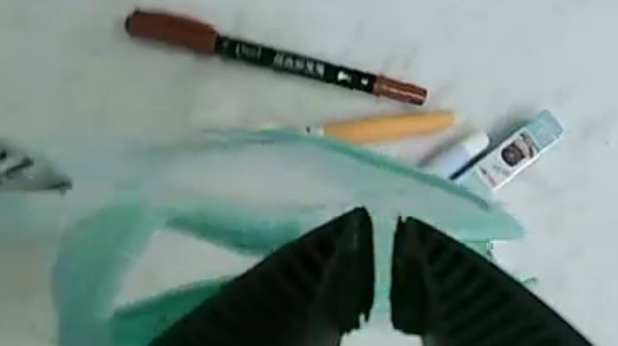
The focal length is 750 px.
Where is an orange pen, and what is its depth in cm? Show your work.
Pixel: (388, 127)
Opposite edges: (322, 135), (455, 122)
Size in pixels = √((455 − 322)² + (135 − 122)²) = 134 px
True size ≈ 6.4 cm
Distance = focal length × true size / size in pixels = 750 × 6.4 / 134 = 35.8 cm
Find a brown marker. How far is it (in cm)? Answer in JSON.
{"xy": [275, 60], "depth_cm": 34.7}
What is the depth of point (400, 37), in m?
0.373
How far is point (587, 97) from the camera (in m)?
0.384
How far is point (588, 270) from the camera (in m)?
0.354
